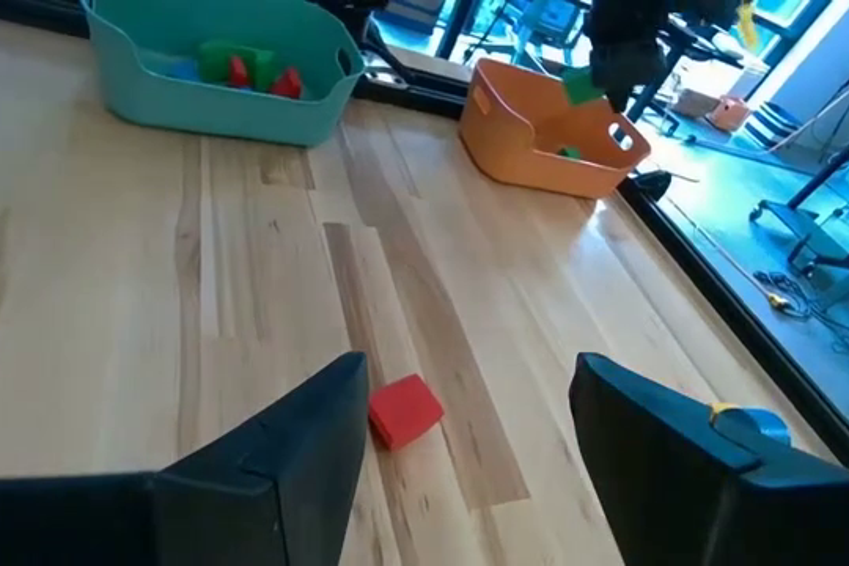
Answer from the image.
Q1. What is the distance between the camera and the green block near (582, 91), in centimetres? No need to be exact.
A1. 41 cm.

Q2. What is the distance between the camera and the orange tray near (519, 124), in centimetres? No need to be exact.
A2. 50 cm.

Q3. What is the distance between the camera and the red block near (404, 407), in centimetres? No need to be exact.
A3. 28 cm.

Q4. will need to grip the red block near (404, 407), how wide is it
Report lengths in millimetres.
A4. 37 mm.

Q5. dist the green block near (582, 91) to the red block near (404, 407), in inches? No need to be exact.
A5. 12 in.

